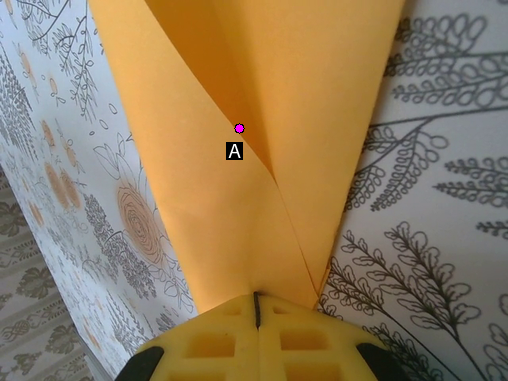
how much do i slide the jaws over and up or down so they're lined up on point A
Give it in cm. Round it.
left by 1, then up by 5
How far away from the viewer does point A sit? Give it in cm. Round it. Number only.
7
